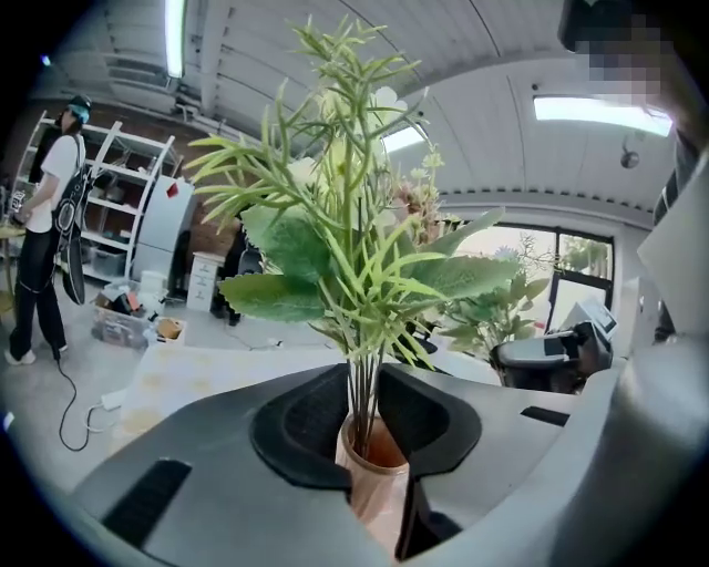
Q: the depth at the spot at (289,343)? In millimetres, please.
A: 1961 mm.
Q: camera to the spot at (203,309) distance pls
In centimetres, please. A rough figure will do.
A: 176 cm.
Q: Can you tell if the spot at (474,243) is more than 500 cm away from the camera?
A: No.
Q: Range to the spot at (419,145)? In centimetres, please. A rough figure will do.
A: 176 cm.
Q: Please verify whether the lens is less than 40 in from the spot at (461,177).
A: No.
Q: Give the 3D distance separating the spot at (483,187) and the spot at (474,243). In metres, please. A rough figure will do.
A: 1.00 m.
